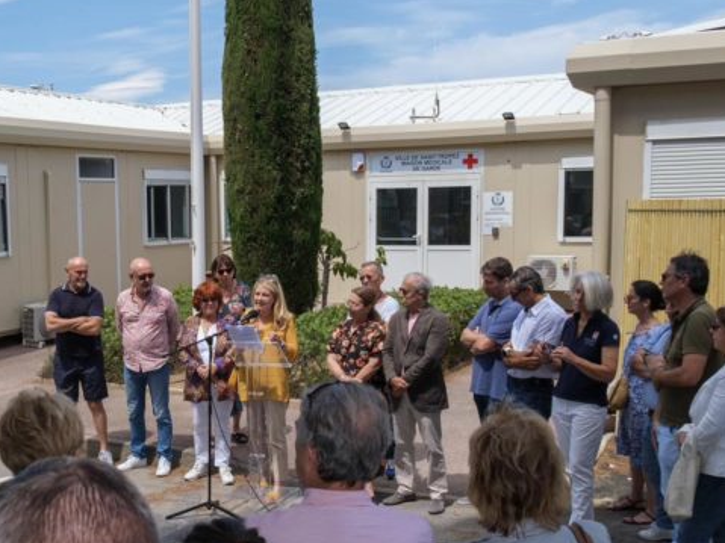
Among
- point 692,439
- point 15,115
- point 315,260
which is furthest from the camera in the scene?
point 15,115

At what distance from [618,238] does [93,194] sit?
9644mm

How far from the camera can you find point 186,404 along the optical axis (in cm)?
991

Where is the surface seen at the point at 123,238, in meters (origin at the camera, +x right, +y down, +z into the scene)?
(-4.32, -0.60, 15.42)

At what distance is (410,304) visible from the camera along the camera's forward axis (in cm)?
640

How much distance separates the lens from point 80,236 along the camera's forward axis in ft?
47.6

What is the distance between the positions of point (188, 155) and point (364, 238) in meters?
3.84

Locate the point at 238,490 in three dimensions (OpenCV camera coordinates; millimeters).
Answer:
(-1003, 1773, 6930)

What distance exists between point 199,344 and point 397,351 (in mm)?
1775

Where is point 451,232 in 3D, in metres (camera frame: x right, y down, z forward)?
(1.62, -0.72, 15.83)

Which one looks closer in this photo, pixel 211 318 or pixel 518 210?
pixel 211 318

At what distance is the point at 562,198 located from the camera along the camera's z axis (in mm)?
14603

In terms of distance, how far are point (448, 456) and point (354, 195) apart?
913 cm

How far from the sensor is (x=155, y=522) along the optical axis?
5.09 feet

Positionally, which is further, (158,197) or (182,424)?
(158,197)

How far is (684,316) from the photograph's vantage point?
16.2 ft

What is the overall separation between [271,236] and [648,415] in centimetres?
699

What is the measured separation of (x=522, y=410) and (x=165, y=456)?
5202 mm

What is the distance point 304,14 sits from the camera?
12.1 metres

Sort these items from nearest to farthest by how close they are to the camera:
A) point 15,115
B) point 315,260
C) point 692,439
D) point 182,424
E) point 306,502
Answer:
point 306,502 → point 692,439 → point 182,424 → point 315,260 → point 15,115

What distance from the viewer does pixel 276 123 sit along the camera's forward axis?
11.9 meters

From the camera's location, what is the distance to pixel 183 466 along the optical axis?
25.1 ft

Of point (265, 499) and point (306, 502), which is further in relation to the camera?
point (265, 499)
